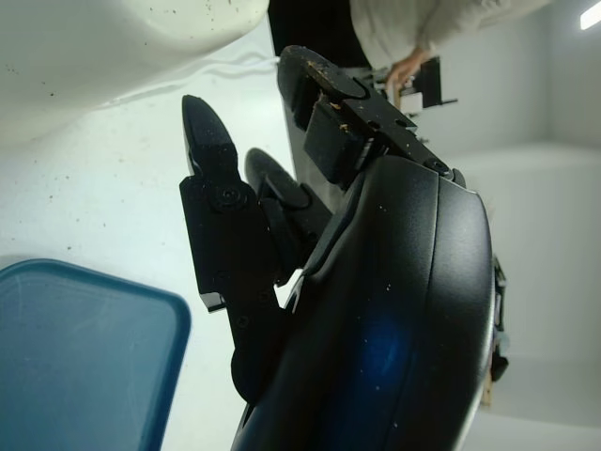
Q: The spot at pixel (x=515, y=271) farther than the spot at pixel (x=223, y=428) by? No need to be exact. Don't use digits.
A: two hundred forty centimetres
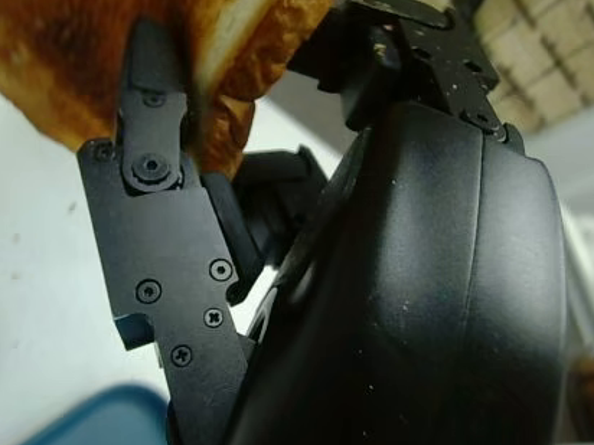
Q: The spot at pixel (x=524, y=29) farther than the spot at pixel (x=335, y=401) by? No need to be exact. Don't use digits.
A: two hundred forty-two centimetres
